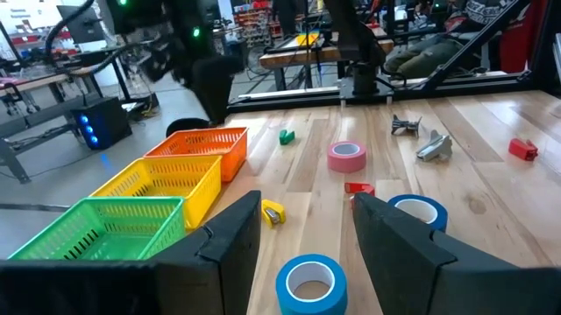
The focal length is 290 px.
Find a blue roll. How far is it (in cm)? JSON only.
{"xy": [312, 267], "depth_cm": 26.2}
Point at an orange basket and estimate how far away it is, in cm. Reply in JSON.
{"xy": [221, 141], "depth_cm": 53.7}
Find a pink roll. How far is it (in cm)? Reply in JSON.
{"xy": [347, 152], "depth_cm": 46.2}
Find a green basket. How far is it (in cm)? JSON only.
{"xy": [117, 227], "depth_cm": 36.9}
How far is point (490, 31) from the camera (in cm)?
58.7
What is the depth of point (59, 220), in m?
0.33
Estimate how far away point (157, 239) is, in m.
0.28
